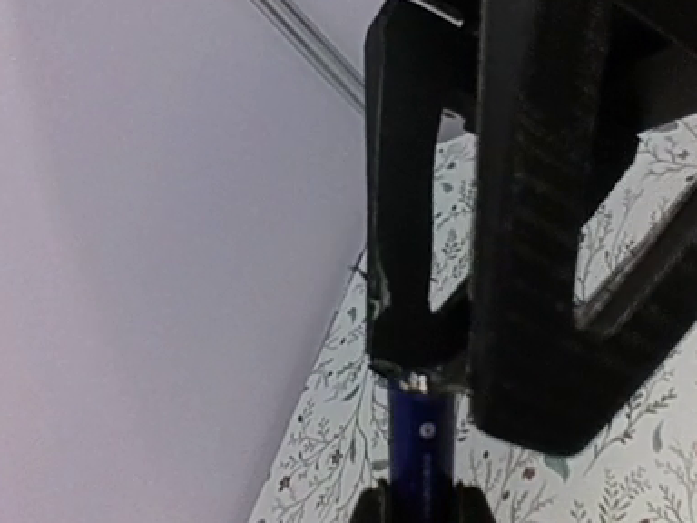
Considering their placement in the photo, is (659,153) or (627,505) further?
(659,153)

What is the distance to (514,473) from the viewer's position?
449mm

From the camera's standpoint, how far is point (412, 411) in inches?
3.47

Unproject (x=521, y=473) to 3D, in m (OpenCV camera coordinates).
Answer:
(0.128, 0.164, 0.444)

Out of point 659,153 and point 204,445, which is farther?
point 204,445

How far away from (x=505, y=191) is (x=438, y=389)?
0.039 m

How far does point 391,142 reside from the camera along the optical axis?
0.122 meters

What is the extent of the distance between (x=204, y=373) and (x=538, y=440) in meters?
0.632

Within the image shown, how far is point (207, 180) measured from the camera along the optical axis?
28.03 inches

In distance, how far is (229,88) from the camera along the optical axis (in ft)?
2.480

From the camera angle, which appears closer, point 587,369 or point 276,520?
point 587,369

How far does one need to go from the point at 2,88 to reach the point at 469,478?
1.893 ft

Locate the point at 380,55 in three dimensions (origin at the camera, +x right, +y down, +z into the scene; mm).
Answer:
(6, -43, 125)

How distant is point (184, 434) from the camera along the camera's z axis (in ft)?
2.069

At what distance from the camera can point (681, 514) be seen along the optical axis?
333mm

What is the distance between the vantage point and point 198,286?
0.678 metres

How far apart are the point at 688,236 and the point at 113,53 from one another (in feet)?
2.311

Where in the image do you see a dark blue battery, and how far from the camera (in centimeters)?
(420, 433), 8.8 centimeters
